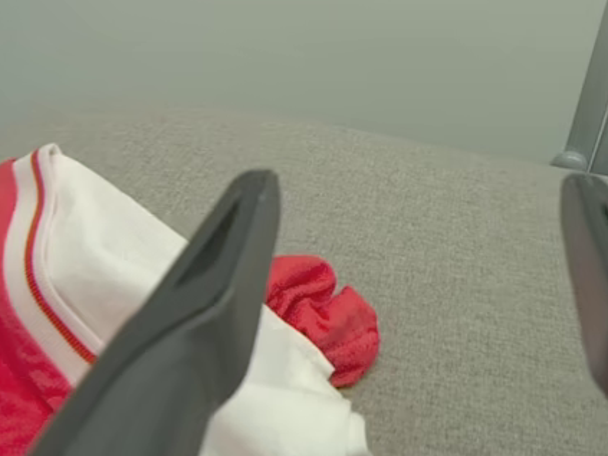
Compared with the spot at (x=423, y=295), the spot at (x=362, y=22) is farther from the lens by 405 millimetres.
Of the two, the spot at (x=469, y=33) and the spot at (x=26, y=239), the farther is the spot at (x=469, y=33).
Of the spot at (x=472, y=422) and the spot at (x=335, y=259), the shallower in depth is the spot at (x=472, y=422).
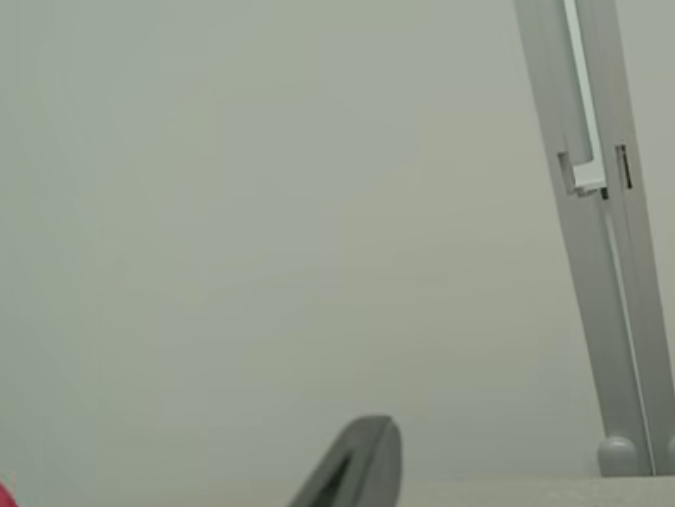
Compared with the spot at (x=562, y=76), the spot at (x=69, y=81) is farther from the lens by 251 millimetres.
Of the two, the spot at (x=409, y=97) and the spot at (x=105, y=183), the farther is the spot at (x=105, y=183).
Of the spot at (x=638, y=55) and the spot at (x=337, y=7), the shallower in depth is the spot at (x=638, y=55).
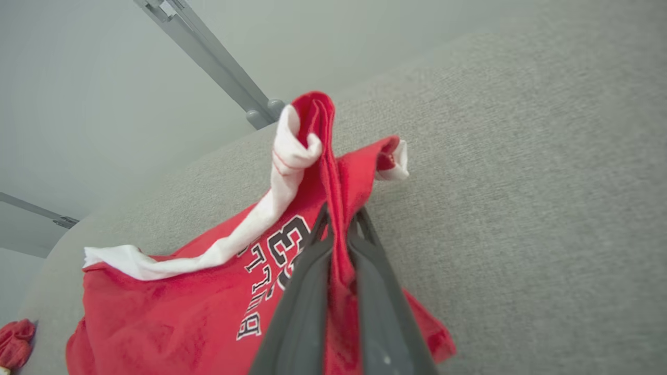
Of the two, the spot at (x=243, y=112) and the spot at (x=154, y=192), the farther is the spot at (x=243, y=112).
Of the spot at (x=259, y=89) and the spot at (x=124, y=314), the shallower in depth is the spot at (x=124, y=314).
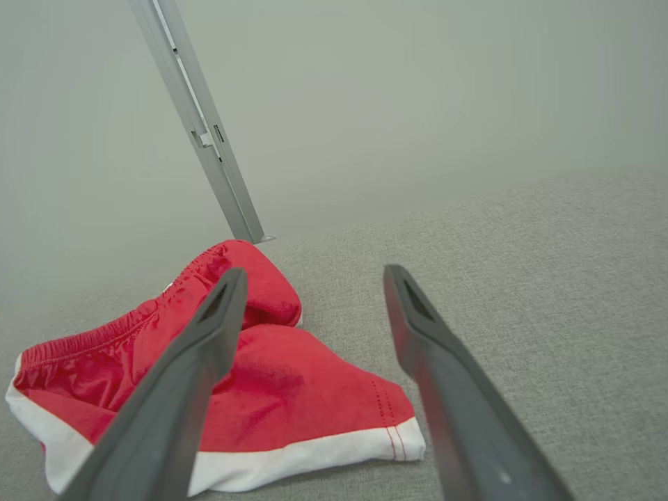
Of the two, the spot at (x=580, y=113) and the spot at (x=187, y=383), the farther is the spot at (x=580, y=113).
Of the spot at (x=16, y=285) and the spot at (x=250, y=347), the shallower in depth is the spot at (x=250, y=347).
